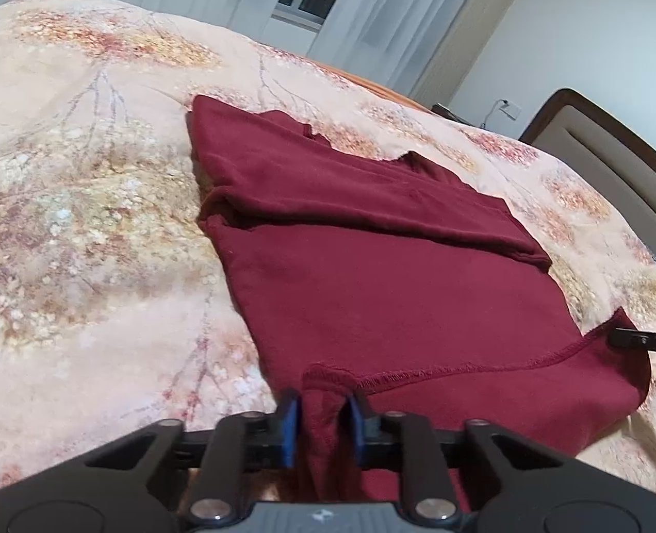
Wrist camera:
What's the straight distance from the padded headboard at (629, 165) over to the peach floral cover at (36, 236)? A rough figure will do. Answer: That's roughly 207 cm.
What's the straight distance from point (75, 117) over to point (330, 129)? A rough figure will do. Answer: That's roughly 31 cm.
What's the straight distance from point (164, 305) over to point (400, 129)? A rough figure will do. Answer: That's roughly 54 cm.
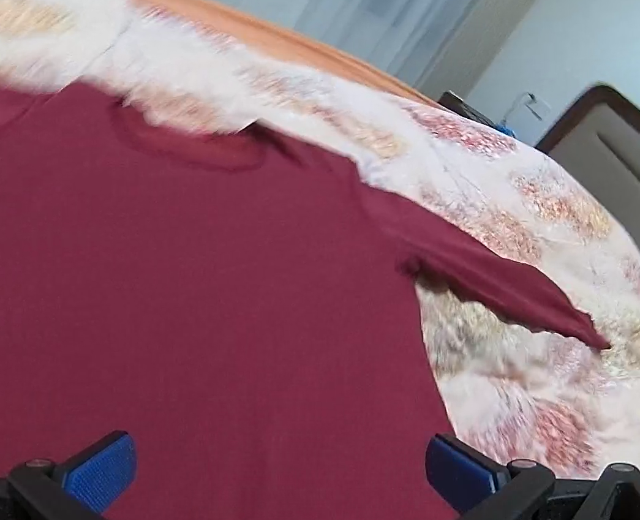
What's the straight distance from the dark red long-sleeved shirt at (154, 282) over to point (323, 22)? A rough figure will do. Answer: That's roughly 252 cm.
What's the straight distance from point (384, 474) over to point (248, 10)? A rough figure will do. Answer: That's roughly 258 cm.
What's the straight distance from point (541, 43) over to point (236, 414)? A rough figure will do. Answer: That's roughly 283 cm.
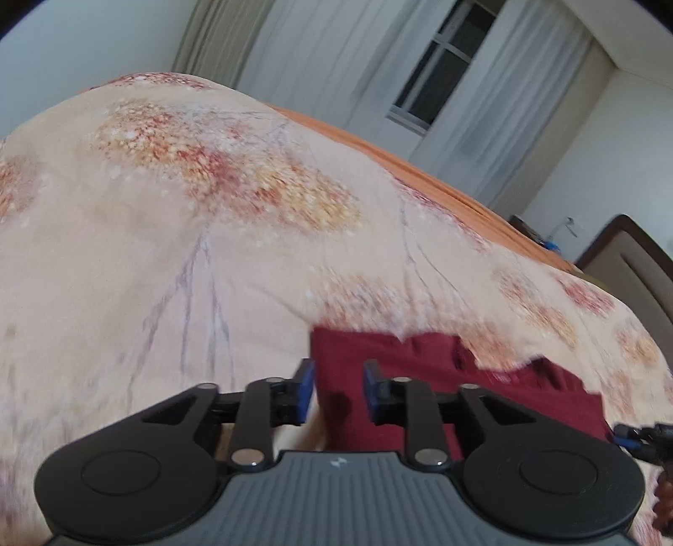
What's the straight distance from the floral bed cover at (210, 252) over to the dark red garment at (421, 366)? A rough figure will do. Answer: That's roughly 17 cm.
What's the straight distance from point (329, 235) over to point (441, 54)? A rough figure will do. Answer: That's roughly 311 cm.
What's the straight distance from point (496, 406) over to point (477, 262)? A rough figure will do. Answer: That's roughly 39 cm.
